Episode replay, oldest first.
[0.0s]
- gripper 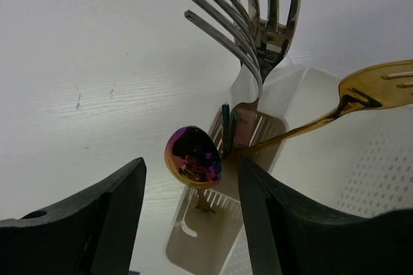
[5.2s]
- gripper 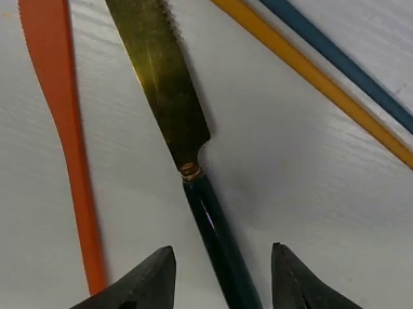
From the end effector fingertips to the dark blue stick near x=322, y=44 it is 0.075 m.
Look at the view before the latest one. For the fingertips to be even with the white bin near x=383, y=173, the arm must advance 0.042 m.
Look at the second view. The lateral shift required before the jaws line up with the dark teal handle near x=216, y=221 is 0.003 m left.
